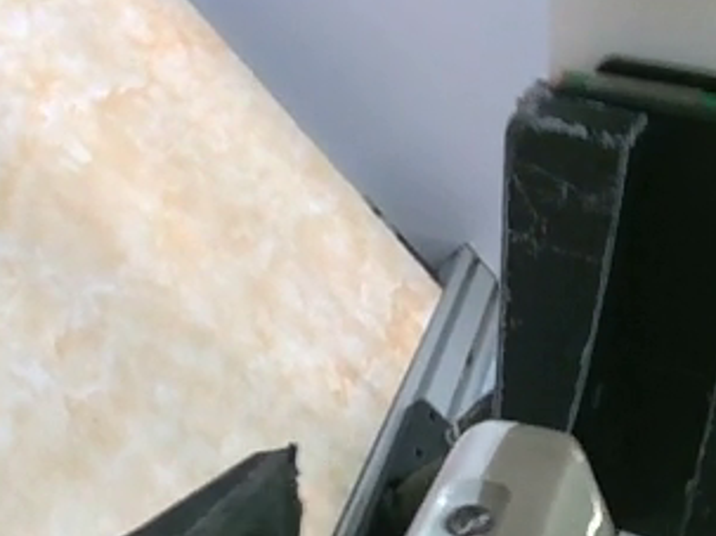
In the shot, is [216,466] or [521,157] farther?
[216,466]

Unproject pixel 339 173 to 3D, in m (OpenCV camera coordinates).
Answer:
(-0.011, -0.071, 0.796)

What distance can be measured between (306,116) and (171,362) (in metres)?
0.342

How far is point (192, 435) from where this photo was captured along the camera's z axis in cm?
54.5

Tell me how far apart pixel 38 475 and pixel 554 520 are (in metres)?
0.399

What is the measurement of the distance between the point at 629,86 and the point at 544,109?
0.016 meters

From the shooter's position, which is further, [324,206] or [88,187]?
[324,206]

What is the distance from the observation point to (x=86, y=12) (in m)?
0.671

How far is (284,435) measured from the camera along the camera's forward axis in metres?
0.594

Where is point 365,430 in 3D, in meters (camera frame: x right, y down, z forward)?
(0.006, 0.104, 0.649)

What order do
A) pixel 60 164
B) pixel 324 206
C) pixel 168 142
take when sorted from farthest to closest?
pixel 324 206
pixel 168 142
pixel 60 164

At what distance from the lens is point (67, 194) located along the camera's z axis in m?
0.573

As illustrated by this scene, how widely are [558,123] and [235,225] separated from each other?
1.692 feet

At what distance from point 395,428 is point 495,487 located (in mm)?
559

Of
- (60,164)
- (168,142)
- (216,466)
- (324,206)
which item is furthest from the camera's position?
(324,206)

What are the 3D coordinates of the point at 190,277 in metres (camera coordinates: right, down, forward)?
(-0.094, 0.007, 0.609)

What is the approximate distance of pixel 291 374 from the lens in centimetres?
62.7

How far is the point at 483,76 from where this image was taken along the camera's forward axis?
2.606 feet

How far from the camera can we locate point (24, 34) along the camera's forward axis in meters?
0.620

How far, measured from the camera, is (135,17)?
0.709m

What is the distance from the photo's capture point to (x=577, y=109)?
0.162 meters

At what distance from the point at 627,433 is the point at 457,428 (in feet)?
1.699

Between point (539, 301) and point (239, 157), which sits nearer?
point (539, 301)
